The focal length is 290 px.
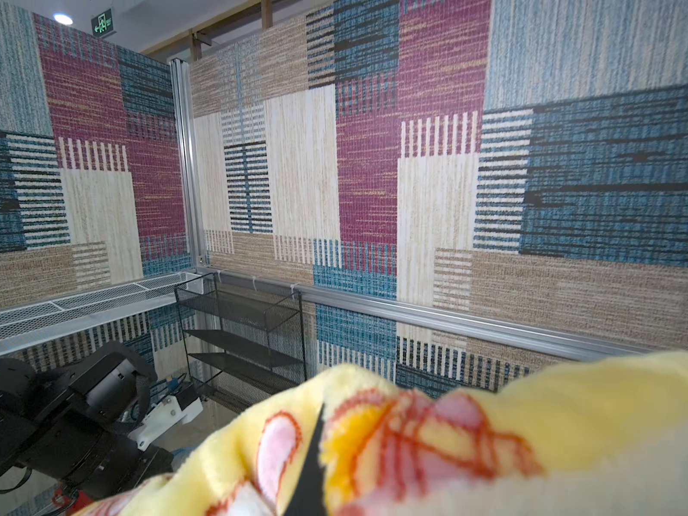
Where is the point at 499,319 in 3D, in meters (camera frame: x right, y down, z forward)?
(0.278, 0.102, 0.523)

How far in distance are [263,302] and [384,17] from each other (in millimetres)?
630

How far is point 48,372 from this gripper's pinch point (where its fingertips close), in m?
0.419

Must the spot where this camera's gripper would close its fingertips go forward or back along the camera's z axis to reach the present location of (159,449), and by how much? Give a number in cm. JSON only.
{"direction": "forward", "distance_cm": 27.0}

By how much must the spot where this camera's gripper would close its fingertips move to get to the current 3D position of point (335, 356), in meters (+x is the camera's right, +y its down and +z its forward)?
(-0.022, 0.183, 0.640)

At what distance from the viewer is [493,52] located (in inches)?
17.70

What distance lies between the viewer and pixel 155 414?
38.6cm

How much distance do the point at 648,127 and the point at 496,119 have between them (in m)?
0.184

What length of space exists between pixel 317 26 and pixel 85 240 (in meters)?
0.681

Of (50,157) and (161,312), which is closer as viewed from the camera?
(50,157)

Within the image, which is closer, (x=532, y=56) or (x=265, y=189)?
(x=532, y=56)

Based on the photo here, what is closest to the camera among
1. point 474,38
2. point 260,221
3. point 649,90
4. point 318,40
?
point 649,90

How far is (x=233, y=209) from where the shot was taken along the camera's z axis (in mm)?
803

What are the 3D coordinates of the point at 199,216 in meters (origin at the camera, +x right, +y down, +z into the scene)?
(-0.439, -0.119, 0.875)

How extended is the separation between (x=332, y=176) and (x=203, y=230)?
0.488 m

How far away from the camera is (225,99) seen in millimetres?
739

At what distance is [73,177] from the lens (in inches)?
24.91

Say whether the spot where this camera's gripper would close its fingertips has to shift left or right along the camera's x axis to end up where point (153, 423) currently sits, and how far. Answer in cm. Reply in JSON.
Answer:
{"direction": "left", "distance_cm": 25.0}

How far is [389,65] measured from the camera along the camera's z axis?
0.526 metres

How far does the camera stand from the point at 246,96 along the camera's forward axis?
700 millimetres

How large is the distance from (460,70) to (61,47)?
799 millimetres

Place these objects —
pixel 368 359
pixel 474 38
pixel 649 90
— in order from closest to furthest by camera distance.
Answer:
pixel 649 90 → pixel 474 38 → pixel 368 359

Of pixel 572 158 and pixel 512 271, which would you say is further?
pixel 512 271

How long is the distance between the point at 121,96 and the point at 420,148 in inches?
28.36

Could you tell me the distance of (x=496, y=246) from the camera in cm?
50.2

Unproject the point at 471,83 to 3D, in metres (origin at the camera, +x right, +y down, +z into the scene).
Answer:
(0.206, -0.264, 0.470)

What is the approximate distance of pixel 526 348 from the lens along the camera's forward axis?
1.689ft
